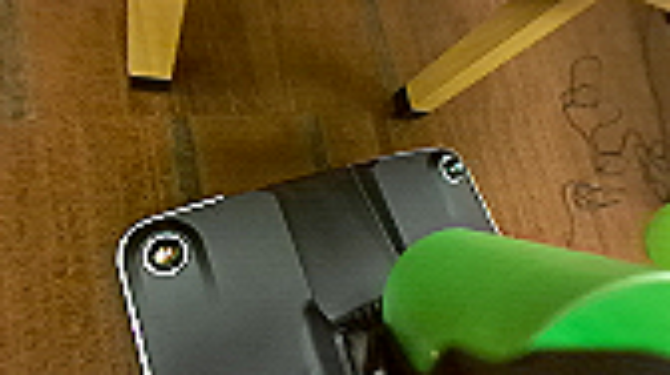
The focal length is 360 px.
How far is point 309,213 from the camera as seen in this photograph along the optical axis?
1.960 feet

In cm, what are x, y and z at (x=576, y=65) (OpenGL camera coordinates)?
(109.7, 55.5, -164.3)

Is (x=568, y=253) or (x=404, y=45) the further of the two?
(x=404, y=45)

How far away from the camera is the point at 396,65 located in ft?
3.729

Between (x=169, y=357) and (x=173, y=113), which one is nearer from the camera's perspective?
(x=169, y=357)

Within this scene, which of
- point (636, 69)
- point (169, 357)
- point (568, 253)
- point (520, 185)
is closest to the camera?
point (568, 253)

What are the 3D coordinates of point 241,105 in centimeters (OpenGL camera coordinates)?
(-22.7, 19.9, -87.6)

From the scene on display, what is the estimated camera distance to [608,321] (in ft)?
0.423

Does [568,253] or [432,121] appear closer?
[568,253]

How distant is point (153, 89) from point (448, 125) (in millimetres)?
866

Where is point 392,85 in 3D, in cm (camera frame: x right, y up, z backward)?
(17.8, 31.3, -111.0)

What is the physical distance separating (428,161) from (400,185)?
9.4cm

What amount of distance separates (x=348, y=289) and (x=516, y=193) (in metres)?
0.928

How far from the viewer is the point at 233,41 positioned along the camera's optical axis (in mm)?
906

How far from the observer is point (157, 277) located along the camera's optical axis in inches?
18.45

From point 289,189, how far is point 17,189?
0.502 metres

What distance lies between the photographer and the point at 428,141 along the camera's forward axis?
3.703 ft

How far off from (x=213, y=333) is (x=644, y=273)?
1.598 ft

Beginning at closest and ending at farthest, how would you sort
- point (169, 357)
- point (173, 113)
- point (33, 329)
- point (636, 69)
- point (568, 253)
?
point (568, 253) < point (169, 357) < point (33, 329) < point (173, 113) < point (636, 69)

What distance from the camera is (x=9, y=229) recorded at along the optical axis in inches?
25.05

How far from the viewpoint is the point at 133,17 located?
62.0 cm

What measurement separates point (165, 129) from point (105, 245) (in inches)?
10.40

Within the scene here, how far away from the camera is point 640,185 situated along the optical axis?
1.645 meters
